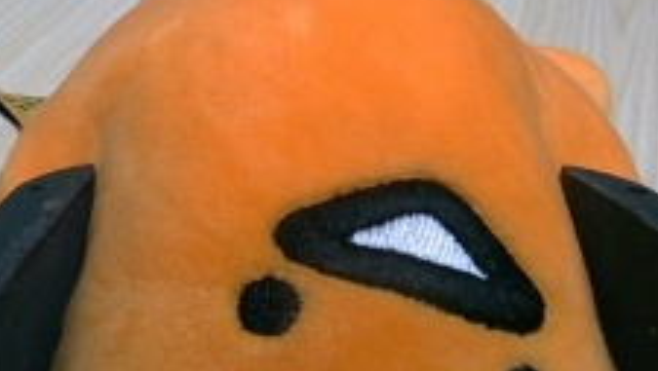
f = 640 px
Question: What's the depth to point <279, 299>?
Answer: About 3 in

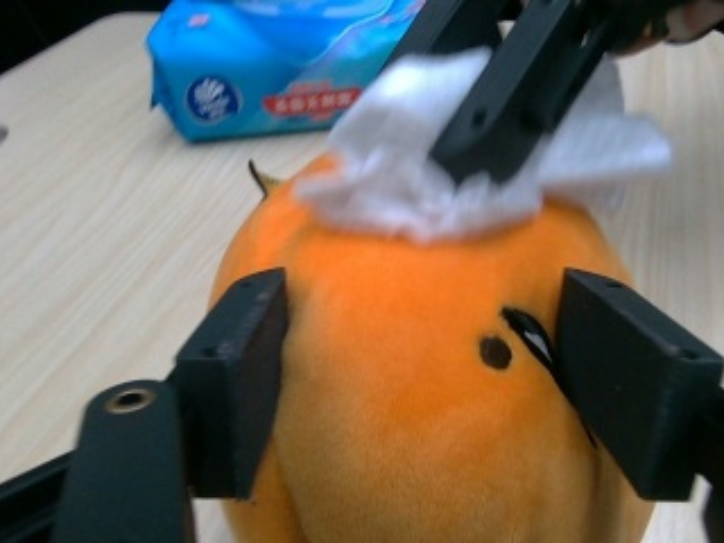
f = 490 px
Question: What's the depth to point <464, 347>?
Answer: About 4 in

